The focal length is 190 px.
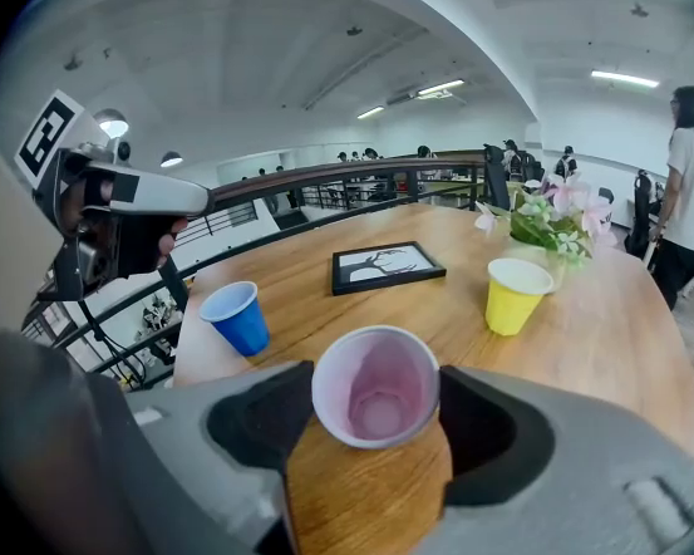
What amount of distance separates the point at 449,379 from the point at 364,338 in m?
0.05

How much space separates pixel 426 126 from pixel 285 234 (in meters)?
6.12

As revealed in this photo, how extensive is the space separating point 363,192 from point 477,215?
11.189ft

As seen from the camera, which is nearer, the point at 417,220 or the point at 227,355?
the point at 227,355

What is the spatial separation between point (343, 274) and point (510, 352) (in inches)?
11.43

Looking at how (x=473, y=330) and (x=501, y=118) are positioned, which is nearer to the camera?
(x=473, y=330)

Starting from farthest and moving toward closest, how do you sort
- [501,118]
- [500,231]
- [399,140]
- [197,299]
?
1. [399,140]
2. [501,118]
3. [197,299]
4. [500,231]

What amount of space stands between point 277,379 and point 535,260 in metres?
0.34

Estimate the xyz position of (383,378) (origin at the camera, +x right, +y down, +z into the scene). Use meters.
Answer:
(0.021, 0.062, 0.107)

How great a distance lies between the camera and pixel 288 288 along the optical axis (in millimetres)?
367

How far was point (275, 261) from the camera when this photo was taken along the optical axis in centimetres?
49.6

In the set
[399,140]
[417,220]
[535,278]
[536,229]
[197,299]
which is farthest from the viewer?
[399,140]

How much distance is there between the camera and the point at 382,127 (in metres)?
5.15

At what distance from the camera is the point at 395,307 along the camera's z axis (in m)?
0.27

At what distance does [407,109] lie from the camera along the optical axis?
443.6 cm

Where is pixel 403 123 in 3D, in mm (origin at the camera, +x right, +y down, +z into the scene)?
(1647, -4843, 4755)

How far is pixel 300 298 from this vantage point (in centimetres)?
33.0

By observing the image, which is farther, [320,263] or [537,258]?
[320,263]

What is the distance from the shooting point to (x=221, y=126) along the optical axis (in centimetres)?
362.4

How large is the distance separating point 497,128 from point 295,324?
5961 millimetres

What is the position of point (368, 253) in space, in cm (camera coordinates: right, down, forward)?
(4.8, -5.6, 42.6)

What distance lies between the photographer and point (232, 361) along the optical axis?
229mm

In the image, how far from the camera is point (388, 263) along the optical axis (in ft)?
1.22
